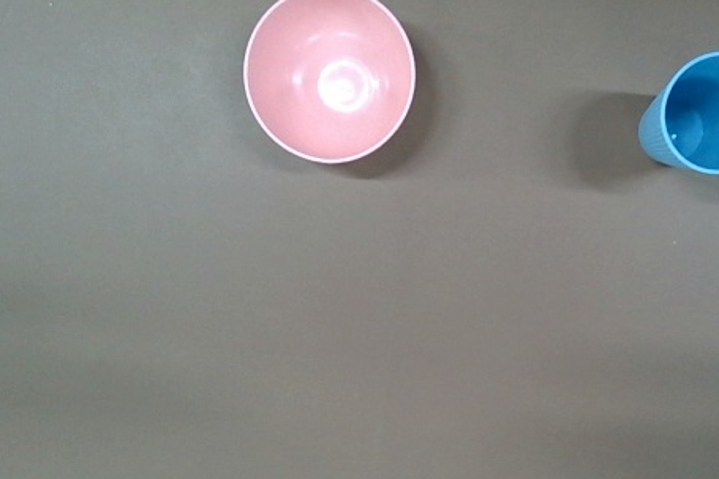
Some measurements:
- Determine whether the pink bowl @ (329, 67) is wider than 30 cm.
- no
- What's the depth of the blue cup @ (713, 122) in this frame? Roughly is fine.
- 50 cm
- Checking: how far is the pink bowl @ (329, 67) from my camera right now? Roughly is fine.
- 52 cm
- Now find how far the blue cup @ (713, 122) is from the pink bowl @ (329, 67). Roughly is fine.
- 32 cm
